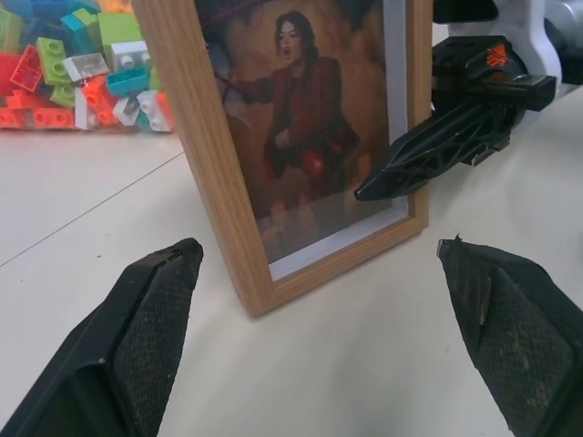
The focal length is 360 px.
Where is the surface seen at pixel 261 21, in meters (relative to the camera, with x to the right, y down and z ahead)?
(-0.011, -0.071, 0.128)

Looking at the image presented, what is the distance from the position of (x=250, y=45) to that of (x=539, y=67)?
5.47 inches

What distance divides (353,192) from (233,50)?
0.088 metres

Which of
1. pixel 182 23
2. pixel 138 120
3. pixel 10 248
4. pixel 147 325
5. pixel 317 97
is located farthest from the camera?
pixel 138 120

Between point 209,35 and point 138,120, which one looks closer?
point 209,35

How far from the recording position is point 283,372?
0.519 ft

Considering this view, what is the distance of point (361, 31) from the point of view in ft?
0.482

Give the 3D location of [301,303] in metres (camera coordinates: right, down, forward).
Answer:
(0.005, 0.042, 0.181)

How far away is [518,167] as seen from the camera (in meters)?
0.234

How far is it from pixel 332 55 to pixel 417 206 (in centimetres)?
8.9

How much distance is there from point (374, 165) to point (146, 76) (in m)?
0.253

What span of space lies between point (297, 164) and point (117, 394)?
0.119 m

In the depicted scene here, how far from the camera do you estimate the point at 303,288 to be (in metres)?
0.180

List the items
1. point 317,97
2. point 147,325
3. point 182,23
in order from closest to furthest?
point 147,325, point 182,23, point 317,97

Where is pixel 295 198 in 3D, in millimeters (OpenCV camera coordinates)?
(2, -10, 168)

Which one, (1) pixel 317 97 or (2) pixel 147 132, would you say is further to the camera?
(2) pixel 147 132

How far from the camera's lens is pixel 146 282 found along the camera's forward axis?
0.071 m

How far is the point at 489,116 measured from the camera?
0.538ft

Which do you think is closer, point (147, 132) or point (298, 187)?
point (298, 187)

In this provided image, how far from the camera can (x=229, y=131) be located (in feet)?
0.430

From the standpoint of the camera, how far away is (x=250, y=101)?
0.455 ft

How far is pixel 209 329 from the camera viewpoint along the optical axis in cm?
17.6

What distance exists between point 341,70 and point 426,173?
0.061 m
